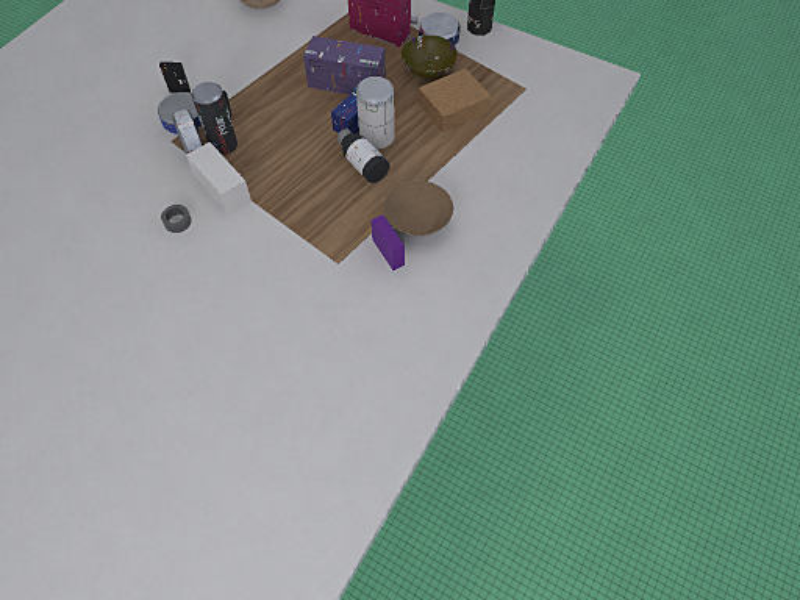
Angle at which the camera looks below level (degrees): 59
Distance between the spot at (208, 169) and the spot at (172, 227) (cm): 11.8
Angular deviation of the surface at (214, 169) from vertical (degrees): 89
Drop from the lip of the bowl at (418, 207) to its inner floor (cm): 3.1
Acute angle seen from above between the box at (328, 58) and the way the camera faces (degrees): 76
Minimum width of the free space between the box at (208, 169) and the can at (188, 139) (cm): 1.0
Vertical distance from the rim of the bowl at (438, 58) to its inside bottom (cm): 4.0
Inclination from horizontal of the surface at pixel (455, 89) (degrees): 0
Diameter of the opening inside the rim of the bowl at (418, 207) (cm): 11.8
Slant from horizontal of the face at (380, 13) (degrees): 90
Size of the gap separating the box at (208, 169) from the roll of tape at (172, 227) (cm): 5.2
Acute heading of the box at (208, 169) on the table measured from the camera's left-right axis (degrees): 51
